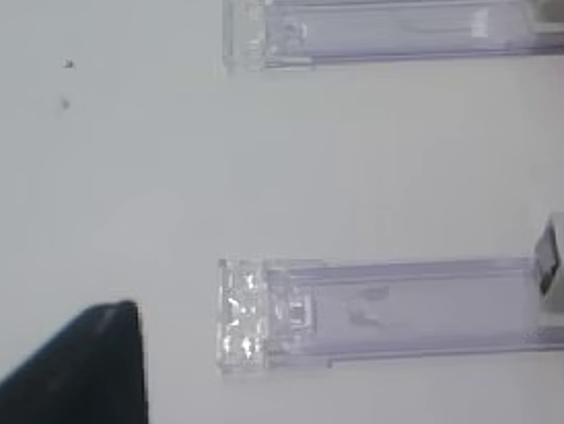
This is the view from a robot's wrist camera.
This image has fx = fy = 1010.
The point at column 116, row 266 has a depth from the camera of 36 cm.
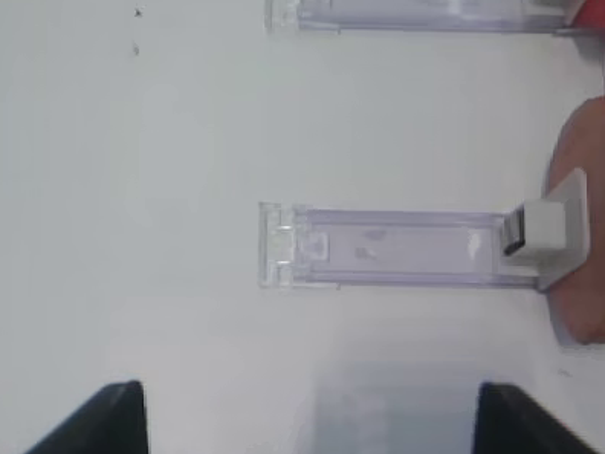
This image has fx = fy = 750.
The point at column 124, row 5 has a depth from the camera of 37 cm.
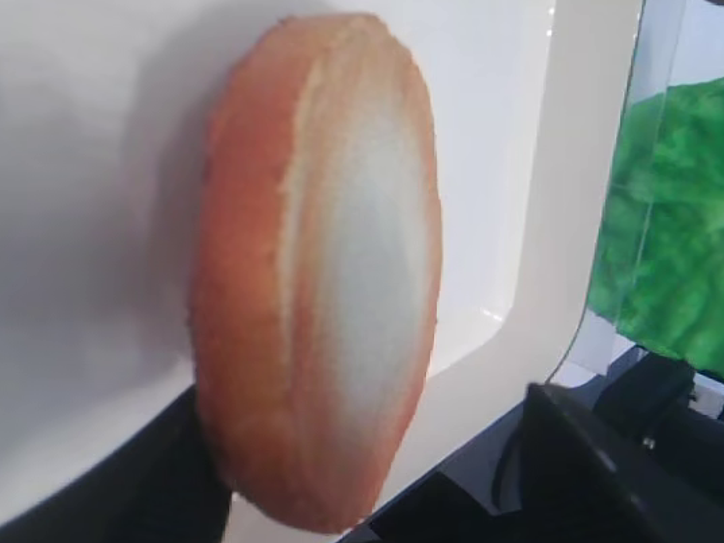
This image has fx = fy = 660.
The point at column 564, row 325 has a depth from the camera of 24 cm.
